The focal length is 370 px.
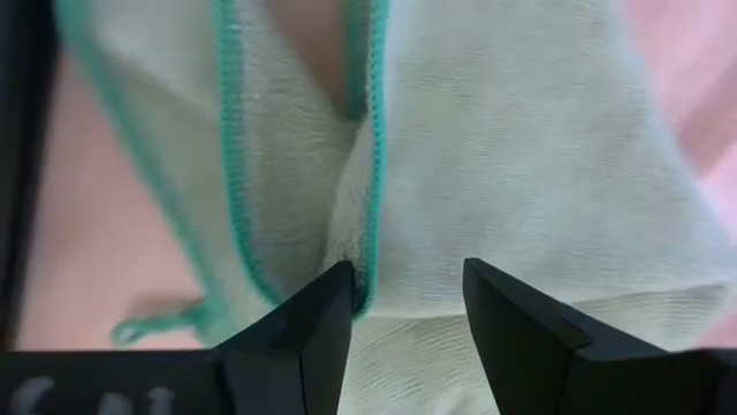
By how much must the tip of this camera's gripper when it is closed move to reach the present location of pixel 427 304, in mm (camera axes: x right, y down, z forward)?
(10, 16, 28)

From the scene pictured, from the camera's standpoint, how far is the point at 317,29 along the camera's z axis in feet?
0.357

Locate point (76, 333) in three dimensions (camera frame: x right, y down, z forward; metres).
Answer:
(-0.112, 0.047, 0.140)

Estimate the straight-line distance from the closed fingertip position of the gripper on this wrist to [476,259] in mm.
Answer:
20

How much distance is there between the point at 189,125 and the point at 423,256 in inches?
3.45

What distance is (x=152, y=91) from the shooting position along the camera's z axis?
109 mm

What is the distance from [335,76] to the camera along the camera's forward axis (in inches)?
4.52

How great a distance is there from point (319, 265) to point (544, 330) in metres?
0.085

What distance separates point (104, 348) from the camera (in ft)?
0.472

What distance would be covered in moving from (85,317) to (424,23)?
0.517 feet

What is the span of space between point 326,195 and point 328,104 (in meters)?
0.030

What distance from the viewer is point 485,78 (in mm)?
118

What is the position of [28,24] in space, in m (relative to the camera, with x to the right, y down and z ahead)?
(-0.087, -0.047, 0.094)

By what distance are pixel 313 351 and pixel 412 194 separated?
0.073 m

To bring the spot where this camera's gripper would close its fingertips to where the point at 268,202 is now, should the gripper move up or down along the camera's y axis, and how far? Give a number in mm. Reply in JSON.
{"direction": "up", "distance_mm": 22}

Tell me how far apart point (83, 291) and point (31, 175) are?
0.147 ft

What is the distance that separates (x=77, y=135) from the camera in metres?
0.112

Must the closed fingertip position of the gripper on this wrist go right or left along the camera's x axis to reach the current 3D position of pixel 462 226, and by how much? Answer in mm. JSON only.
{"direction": "right", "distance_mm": 22}

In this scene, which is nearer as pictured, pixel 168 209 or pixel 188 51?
pixel 188 51

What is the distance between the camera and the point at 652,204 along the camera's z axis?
5.54 inches

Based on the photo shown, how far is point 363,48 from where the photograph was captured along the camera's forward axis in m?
0.112

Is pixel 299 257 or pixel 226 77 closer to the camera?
pixel 226 77

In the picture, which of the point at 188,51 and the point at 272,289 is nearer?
the point at 188,51

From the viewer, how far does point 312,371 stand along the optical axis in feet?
0.206

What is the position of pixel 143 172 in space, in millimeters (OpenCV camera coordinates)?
(-74, -13, 119)
